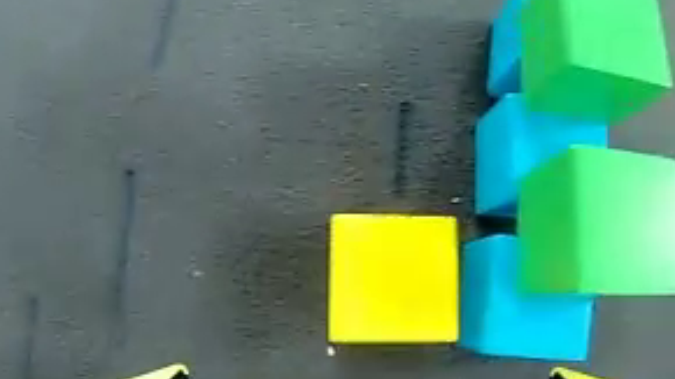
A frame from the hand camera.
Input: To drag the green cube @ column 601, row 208 away from the centre of the photo, which way should it be pulled, left or right?
A) right
B) left
Output: A
Input: If the green cube @ column 601, row 208 were stacked directly on top of the yellow cube @ column 394, row 266, which way would the green cube @ column 601, row 208 have to shift sideways in the image: left or right?
A) right
B) left
Output: B
